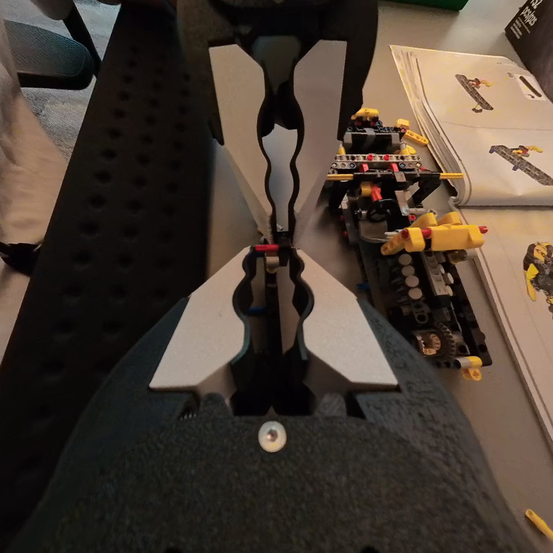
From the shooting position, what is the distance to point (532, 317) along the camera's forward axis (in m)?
0.20

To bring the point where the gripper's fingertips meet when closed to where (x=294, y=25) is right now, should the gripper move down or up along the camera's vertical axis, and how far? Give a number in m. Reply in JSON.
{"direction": "up", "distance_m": 0.104}

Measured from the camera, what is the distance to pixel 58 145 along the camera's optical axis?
39.41 inches

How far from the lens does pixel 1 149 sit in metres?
0.18

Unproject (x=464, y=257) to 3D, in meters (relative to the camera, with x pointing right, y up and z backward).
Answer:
(0.133, 0.014, -0.164)

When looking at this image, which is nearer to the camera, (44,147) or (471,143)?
(44,147)

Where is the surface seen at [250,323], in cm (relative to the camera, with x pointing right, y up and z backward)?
(-2.0, -3.5, -17.3)

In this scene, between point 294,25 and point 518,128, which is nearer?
point 294,25

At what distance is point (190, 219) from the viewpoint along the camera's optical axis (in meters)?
0.18

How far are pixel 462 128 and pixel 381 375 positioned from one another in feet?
1.12

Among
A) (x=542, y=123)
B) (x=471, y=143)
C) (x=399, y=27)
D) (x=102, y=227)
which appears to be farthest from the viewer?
(x=399, y=27)

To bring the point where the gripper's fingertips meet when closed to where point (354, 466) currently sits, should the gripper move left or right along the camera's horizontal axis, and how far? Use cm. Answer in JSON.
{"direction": "right", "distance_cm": 1.6}

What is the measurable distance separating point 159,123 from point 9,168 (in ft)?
0.41

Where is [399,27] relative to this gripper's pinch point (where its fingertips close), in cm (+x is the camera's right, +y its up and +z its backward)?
(18.1, 34.9, -18.7)

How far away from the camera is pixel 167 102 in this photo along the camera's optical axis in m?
0.21

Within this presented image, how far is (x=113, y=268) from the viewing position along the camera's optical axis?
151 mm

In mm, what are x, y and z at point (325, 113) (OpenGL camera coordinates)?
(25, 84, -119)

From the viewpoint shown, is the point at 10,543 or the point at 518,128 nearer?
the point at 10,543

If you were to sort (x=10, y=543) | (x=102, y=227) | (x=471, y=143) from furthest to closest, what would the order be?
(x=471, y=143), (x=102, y=227), (x=10, y=543)

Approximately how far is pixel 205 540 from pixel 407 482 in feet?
0.12

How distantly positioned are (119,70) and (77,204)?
0.14 meters

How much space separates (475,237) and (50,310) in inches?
10.08

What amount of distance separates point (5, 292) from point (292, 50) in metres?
0.24

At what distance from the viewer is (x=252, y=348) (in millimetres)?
83

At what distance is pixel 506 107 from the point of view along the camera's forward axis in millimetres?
298

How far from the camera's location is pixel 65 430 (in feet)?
0.39

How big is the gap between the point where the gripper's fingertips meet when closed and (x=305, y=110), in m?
0.08
